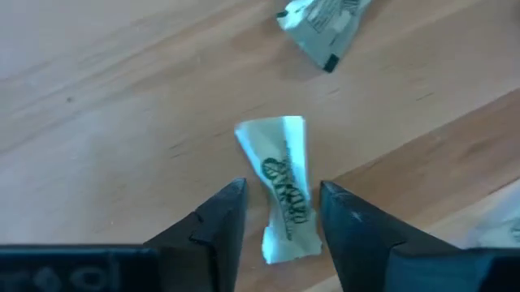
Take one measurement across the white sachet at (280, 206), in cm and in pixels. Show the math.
Real size ≈ 6.2 cm
Opposite edges: (268, 118), (288, 260)
Size in the image = sqrt((288 - 268)^2 + (260 - 118)^2) = 143 px
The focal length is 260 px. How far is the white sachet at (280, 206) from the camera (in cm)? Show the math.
Distance = focal length * real size / size in the image = 260 * 6.2 / 143 = 11.3 cm
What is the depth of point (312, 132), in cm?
11.0
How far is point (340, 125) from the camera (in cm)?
11.1
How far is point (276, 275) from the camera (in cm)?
11.9
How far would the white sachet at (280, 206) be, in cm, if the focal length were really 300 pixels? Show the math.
Distance = focal length * real size / size in the image = 300 * 6.2 / 143 = 13.0 cm
